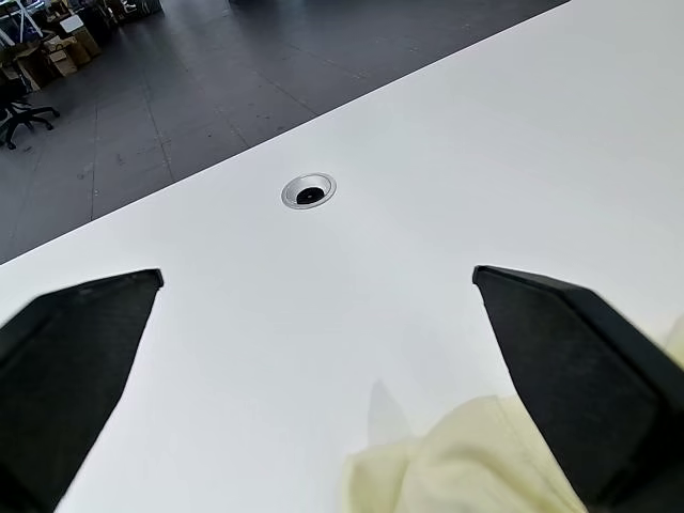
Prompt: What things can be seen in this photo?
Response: White tabletop, round recessed fitting, pale yellow cloth, black gripper jaws, grey floor, cardboard boxes, chair base

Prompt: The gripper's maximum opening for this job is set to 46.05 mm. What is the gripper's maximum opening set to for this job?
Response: The maximum opening is set to 46.05 mm.

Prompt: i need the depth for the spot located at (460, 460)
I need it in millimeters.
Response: 172 mm, roughly.

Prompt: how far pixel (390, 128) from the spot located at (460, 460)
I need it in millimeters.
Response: Straight line: 397 mm.

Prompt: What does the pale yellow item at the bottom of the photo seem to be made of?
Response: It seems to be made of soft fabric.

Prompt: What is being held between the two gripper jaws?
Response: Nothing is held between them

